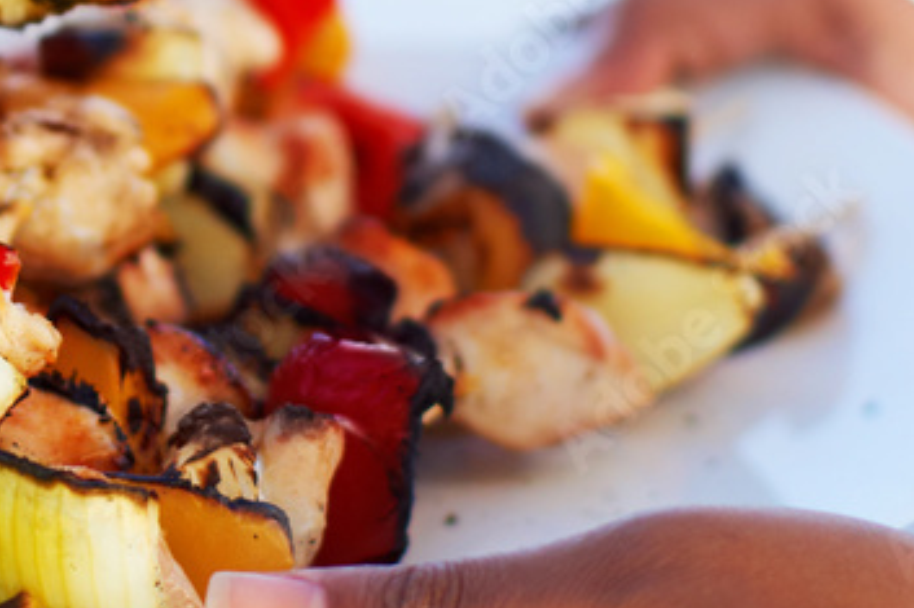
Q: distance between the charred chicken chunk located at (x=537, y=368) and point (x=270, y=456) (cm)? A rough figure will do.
6 cm
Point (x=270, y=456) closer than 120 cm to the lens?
Yes
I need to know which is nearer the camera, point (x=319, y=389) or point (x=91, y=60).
Point (x=319, y=389)
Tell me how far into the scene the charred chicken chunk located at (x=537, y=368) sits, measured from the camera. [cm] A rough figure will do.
53 cm
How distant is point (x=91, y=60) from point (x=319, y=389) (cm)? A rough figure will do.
10 cm
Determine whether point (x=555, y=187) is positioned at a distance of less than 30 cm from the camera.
No
